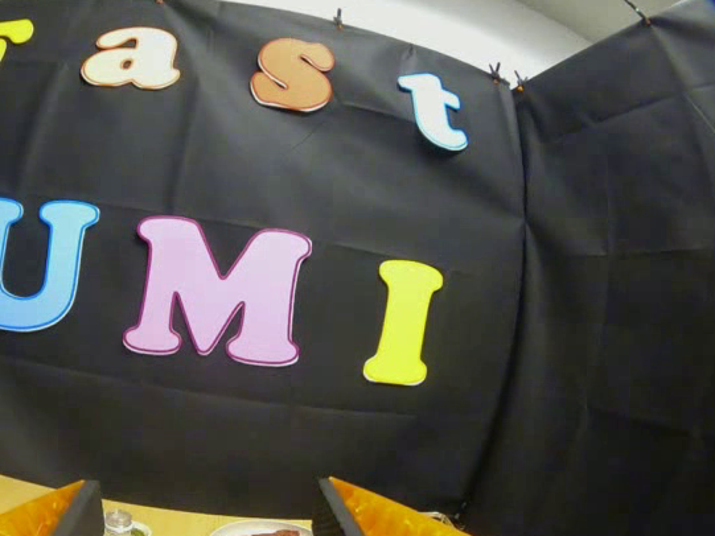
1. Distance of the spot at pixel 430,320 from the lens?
94.4 cm
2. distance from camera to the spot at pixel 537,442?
86.6 cm
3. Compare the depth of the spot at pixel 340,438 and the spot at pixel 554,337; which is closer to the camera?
the spot at pixel 340,438
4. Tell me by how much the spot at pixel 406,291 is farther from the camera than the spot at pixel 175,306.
17.9 cm
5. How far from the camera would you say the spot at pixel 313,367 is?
83.1 cm
